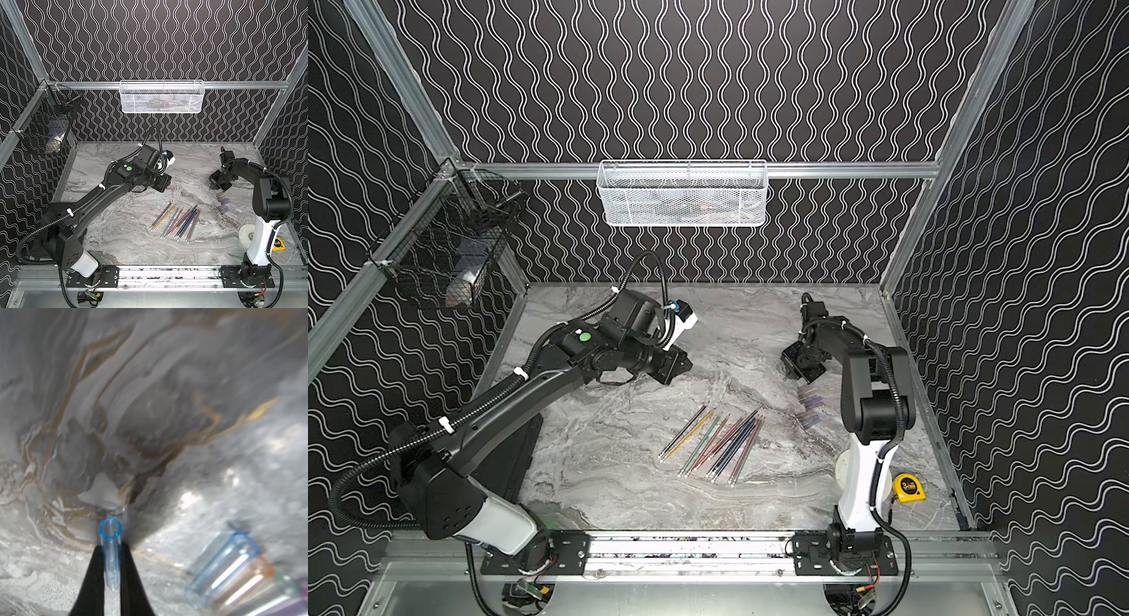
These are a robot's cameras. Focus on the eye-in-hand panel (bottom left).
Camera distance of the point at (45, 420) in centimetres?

6.0 centimetres.

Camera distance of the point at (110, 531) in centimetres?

8.6 centimetres.

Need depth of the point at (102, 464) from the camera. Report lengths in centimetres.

6.8 centimetres.

